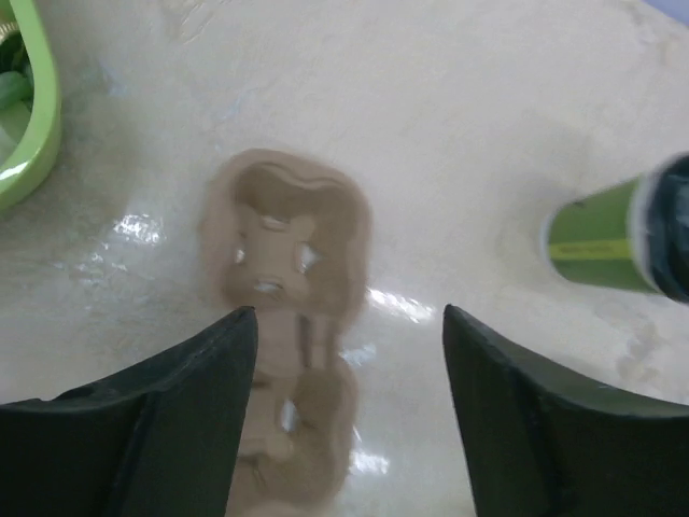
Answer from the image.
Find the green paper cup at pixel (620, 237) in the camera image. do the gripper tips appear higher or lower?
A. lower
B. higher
A
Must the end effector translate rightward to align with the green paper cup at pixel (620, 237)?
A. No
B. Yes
B
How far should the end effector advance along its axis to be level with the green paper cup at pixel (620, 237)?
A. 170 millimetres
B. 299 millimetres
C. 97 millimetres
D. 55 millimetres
C
